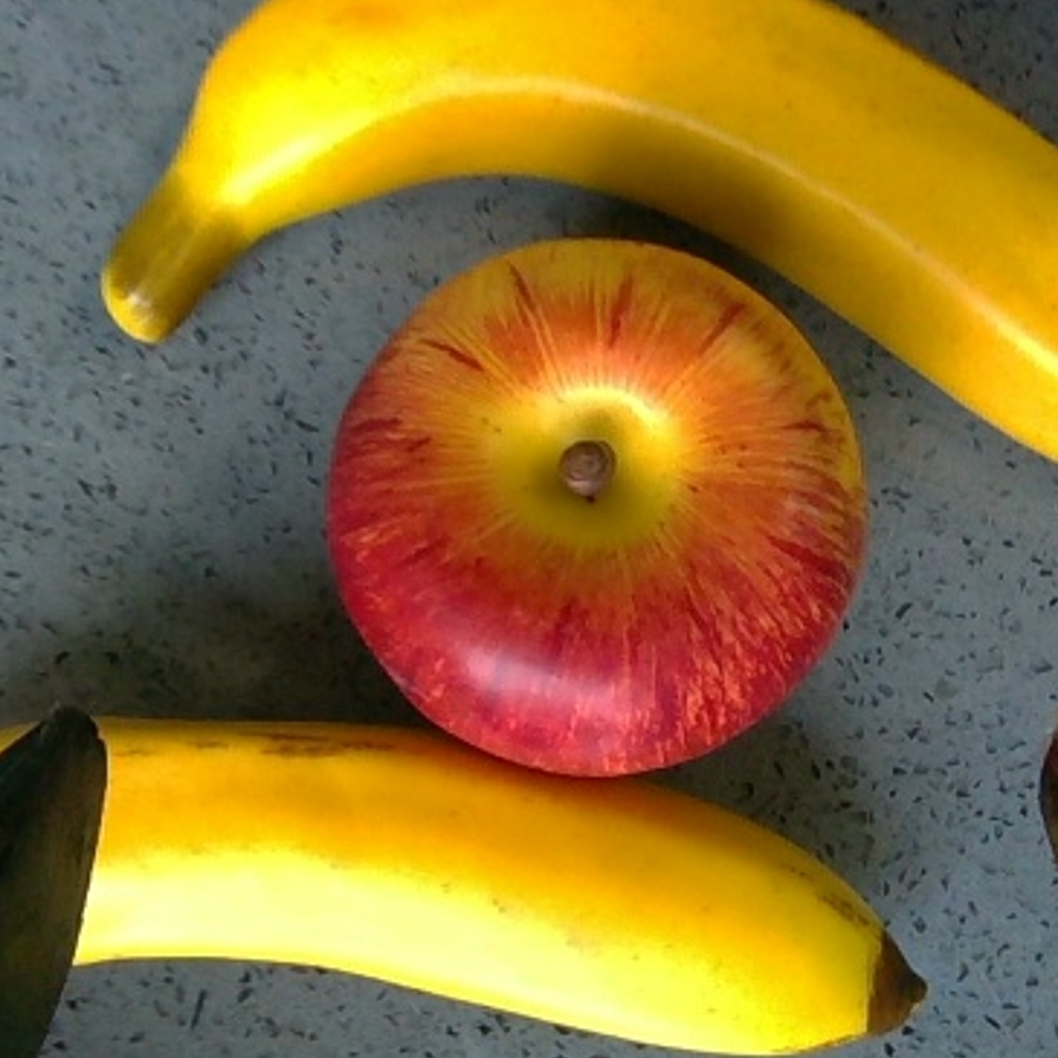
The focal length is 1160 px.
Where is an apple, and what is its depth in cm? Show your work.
Position in the image: (595, 473)
Opposite edges: (407, 319), (785, 696)
Size in pixels = sqrt((785 - 407)^2 + (696 - 319)^2) = 534 px
Real size ≈ 6.9 cm
Depth = focal length * real size / size in pixels = 1160 * 6.9 / 534 = 15.0 cm
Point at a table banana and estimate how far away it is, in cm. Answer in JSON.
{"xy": [636, 68], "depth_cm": 18.7}
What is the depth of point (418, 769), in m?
0.164
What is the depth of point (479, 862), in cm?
15.9
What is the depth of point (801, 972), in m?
0.161
